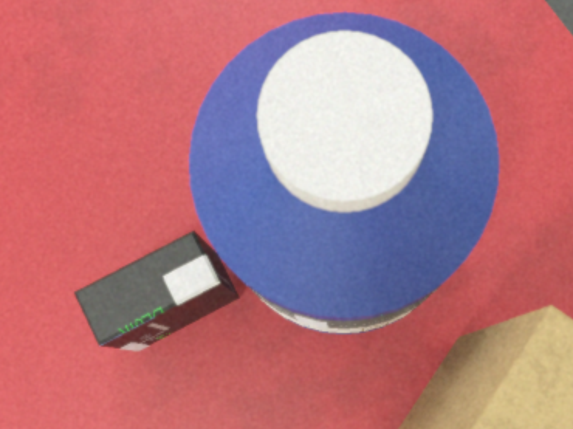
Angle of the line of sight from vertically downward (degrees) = 9
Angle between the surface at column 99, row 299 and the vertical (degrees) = 90
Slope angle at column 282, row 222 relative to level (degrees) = 54
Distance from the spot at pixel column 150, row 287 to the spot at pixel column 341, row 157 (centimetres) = 9.4
